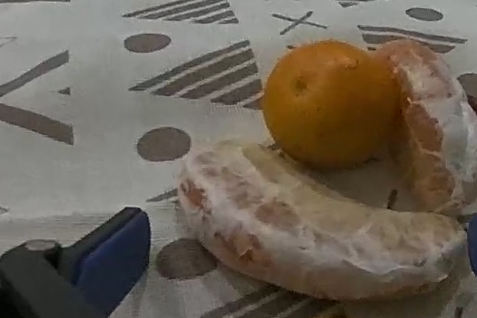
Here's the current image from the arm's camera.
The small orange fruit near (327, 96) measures 4.1 cm across.
